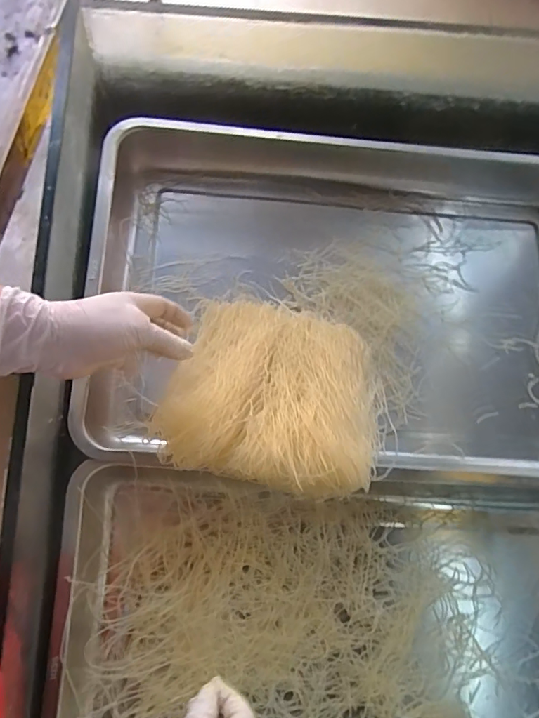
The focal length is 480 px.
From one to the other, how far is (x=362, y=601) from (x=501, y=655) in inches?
6.35

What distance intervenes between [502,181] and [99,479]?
59.6 centimetres

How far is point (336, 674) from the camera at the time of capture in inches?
17.88

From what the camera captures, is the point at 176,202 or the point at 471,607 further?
the point at 176,202

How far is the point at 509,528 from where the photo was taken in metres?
0.527

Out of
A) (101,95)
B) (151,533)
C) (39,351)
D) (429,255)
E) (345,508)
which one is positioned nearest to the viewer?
(39,351)

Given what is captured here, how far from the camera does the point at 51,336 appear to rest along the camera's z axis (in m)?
0.333

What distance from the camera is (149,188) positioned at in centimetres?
60.3

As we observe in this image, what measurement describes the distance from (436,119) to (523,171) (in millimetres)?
125

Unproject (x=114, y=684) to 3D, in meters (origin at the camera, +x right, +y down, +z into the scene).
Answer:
(-0.150, 0.318, 0.418)

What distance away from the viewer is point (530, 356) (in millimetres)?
593

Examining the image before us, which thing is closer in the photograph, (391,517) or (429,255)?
(391,517)

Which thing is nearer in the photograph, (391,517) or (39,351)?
(39,351)

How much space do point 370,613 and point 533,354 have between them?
357mm

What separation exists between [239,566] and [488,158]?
560 millimetres

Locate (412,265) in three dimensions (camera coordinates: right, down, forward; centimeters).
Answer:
(17.3, -10.8, 62.2)

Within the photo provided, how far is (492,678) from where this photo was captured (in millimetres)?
478

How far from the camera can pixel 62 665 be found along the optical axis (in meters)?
0.388

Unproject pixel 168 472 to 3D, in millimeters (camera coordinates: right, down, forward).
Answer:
(-105, 120, 477)

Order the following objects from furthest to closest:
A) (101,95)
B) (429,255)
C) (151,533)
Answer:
(429,255) → (101,95) → (151,533)

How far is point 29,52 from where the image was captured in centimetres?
69.6

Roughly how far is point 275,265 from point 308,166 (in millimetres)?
126

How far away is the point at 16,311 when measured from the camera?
323mm
